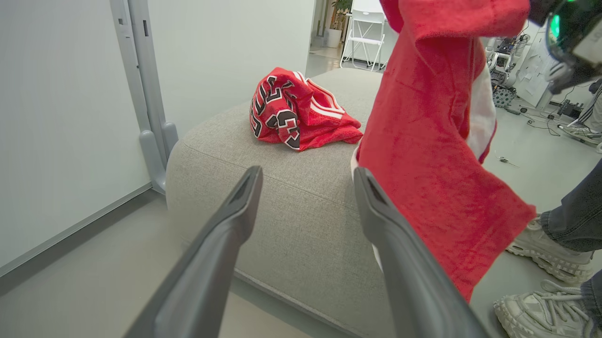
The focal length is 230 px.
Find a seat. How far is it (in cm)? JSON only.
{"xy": [367, 15], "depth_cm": 280.8}
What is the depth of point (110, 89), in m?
0.519
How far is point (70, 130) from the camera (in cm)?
47.2
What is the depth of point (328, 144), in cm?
40.9
